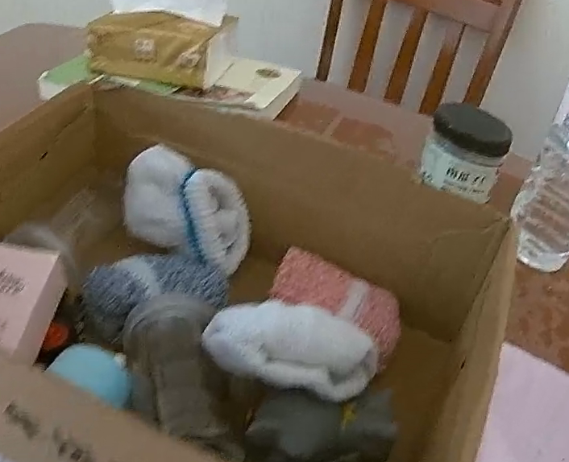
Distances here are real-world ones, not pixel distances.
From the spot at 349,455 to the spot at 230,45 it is 18 inches.
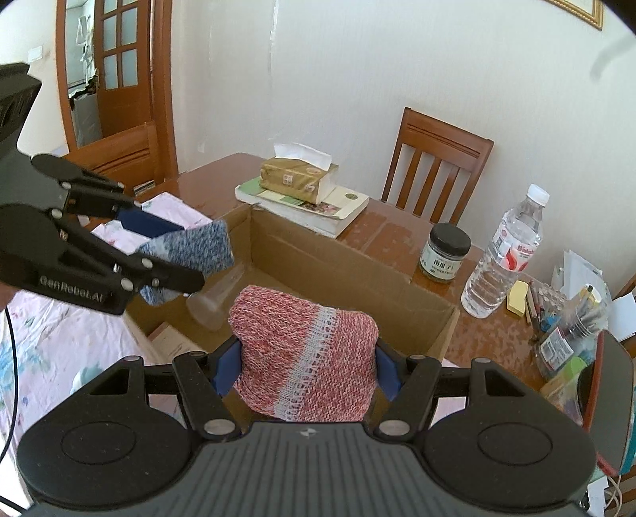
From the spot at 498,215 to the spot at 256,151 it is 52 inches.
